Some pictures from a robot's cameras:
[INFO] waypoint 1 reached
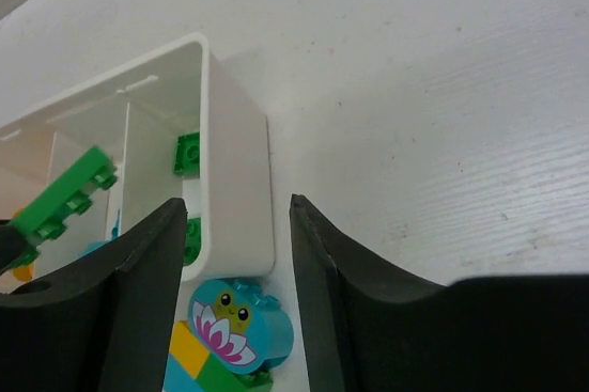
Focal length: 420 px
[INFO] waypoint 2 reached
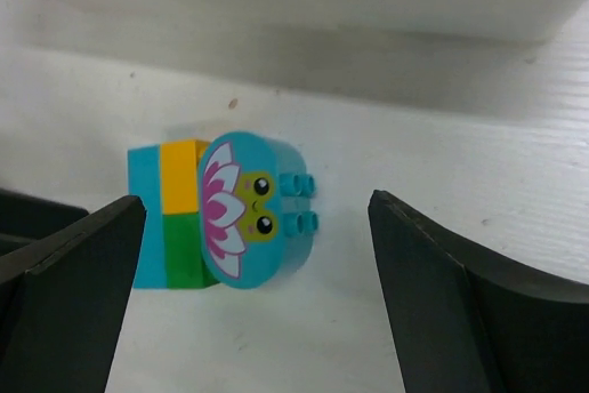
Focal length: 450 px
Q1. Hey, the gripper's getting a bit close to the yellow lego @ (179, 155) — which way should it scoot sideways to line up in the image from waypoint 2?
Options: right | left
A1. left

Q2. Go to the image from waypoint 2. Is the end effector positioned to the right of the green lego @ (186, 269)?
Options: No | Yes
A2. Yes

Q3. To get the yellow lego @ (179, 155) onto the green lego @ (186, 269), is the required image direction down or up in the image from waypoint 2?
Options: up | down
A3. down

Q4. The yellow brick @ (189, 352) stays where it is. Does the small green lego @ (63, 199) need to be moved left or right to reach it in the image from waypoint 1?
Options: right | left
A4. right

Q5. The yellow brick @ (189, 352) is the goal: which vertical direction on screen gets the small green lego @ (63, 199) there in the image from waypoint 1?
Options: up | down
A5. down

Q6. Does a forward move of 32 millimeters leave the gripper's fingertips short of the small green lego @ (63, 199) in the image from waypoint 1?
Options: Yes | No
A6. No

